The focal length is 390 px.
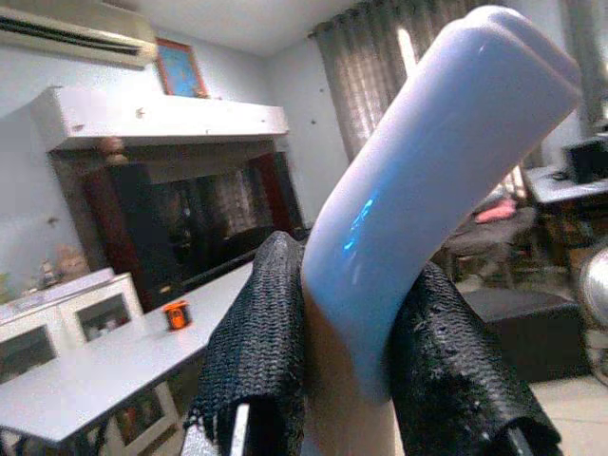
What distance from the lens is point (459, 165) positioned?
0.065 m

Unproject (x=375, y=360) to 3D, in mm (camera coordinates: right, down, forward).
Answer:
(13, 26, 72)

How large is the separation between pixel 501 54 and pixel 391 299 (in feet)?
0.147

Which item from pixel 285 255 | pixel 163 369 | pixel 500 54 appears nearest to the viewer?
pixel 500 54

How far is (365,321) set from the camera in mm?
70

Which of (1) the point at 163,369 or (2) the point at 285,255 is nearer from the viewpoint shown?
(2) the point at 285,255

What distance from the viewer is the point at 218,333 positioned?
6.6 centimetres

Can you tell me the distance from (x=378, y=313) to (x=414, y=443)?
21 mm

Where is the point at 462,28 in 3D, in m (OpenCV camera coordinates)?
(0.028, -0.034, 0.067)

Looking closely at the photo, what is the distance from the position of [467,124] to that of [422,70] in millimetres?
15

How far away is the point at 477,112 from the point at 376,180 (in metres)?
0.020

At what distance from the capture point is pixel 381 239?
0.067 m

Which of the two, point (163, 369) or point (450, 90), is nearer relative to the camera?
point (450, 90)

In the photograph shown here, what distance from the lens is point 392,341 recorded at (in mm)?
70

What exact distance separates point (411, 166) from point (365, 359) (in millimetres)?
36

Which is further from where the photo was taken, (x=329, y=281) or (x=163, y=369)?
(x=163, y=369)

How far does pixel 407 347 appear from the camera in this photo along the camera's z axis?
6.4 centimetres

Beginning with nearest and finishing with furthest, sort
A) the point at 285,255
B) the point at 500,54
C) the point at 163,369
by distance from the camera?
the point at 500,54 → the point at 285,255 → the point at 163,369

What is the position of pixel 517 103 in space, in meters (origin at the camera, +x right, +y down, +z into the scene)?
(0.035, -0.020, 0.063)

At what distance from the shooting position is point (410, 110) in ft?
0.223

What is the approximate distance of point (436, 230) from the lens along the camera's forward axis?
6.9 centimetres

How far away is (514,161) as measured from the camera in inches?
2.73

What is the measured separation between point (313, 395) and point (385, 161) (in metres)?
0.047
